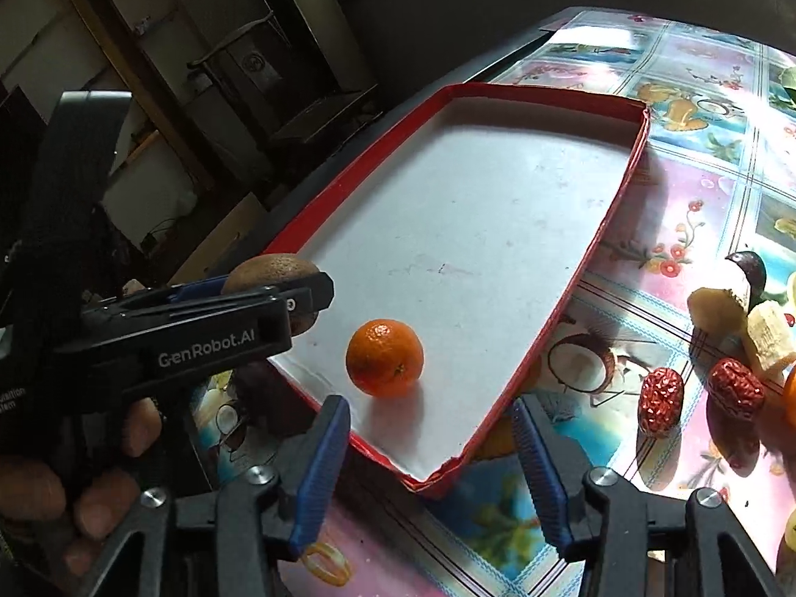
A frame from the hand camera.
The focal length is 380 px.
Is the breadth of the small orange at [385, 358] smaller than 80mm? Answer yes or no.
Yes.

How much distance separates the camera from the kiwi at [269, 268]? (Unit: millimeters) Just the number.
164

